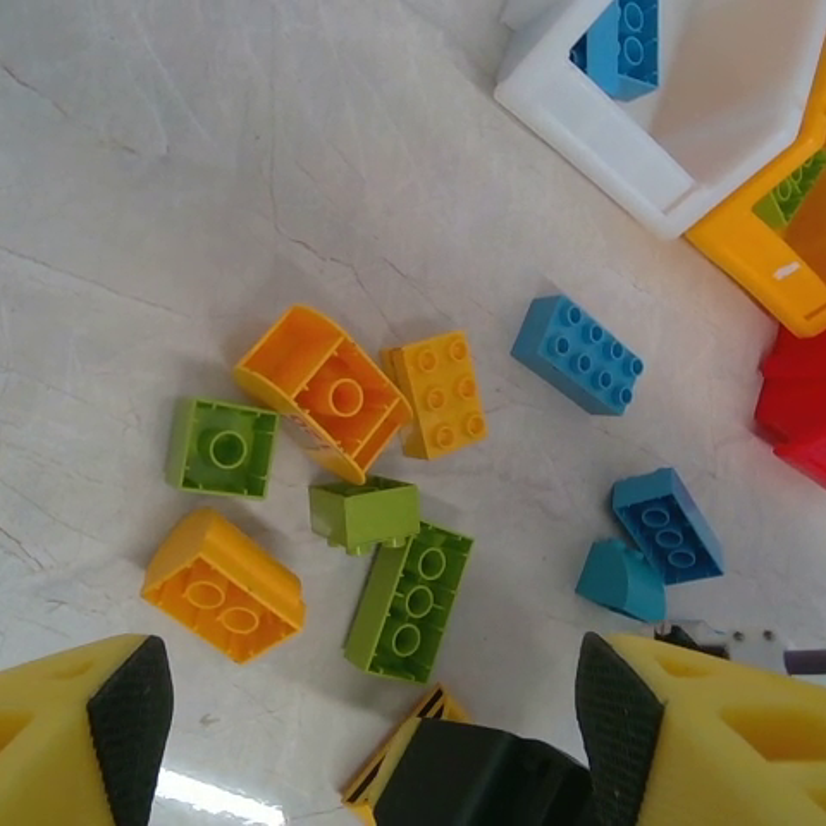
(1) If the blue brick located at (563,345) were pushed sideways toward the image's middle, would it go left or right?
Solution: Left
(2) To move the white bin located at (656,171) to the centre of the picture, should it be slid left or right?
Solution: Left
